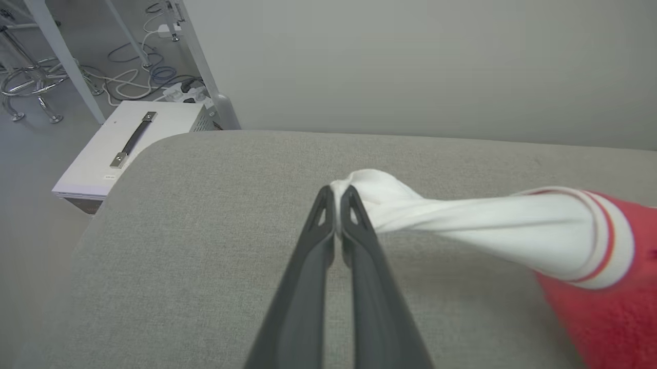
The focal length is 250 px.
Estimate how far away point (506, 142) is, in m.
0.429
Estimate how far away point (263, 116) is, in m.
0.687
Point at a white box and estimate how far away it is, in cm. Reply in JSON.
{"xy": [85, 183], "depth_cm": 56.8}
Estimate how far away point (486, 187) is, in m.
0.342
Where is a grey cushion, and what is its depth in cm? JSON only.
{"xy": [183, 251], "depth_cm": 28.4}
